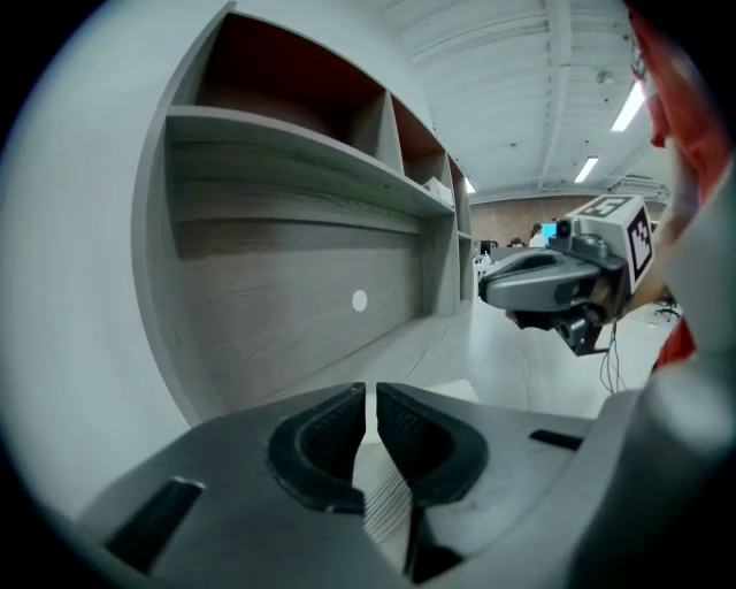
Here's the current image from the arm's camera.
<question>Distance of the spot at (360, 316) from the lens? In millimeters, please. A rough figure will do. Answer in JSON.</question>
<answer>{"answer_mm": 399}</answer>
<question>In this image, is the spot at (427, 185) over 200mm away from the camera? Answer in JSON.</question>
<answer>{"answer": true}</answer>
<question>Depth estimate for the spot at (405, 231), please. In millimeters, please. A rough figure will do. Answer in JSON.</question>
<answer>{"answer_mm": 515}</answer>
<question>Depth reading at the spot at (507, 405)? In millimeters, please. A rough figure will do. Answer in JSON.</question>
<answer>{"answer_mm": 179}</answer>
<question>Depth reading at the spot at (397, 200)? In millimeters, please. A rough figure will do. Answer in JSON.</question>
<answer>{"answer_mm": 366}</answer>
<question>I want to know how far the spot at (468, 246) is from the camera. In millimeters, please. A rough figure will do. Answer in JSON.</question>
<answer>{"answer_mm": 700}</answer>
